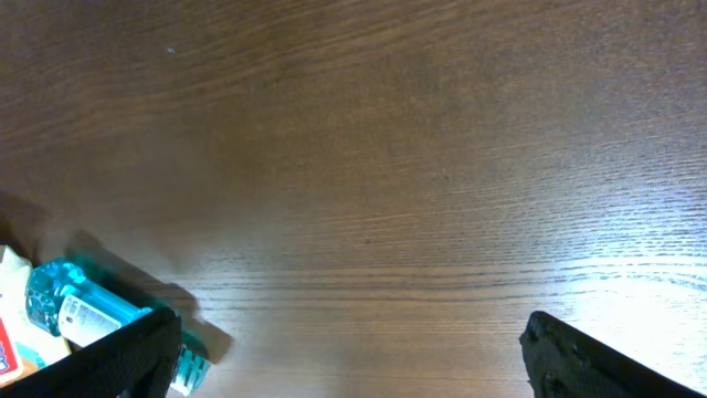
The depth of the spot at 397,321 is 0.268 m.
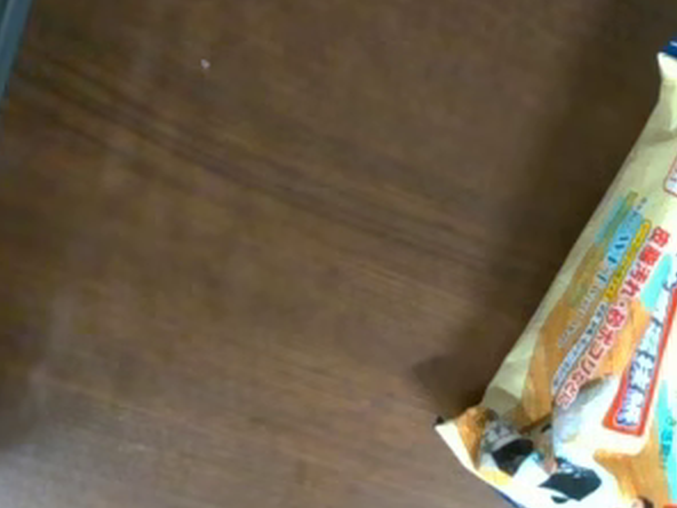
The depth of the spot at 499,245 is 0.328 m.
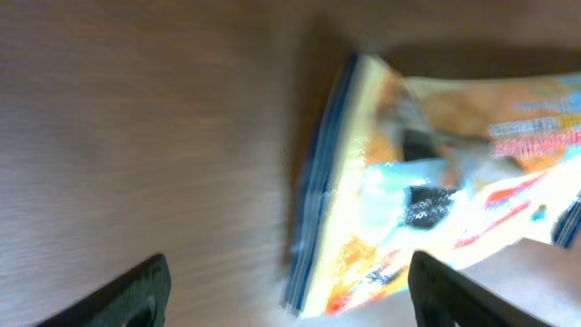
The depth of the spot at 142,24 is 0.096 m.
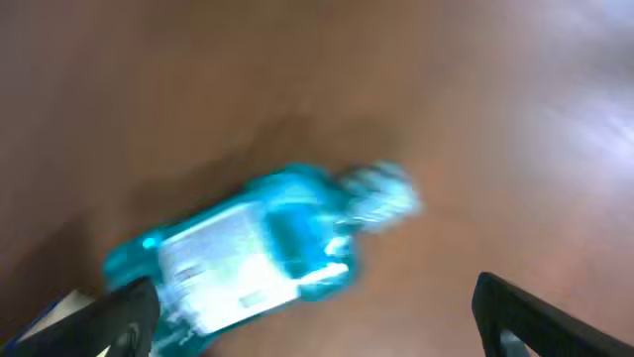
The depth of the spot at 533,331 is 0.070 m.
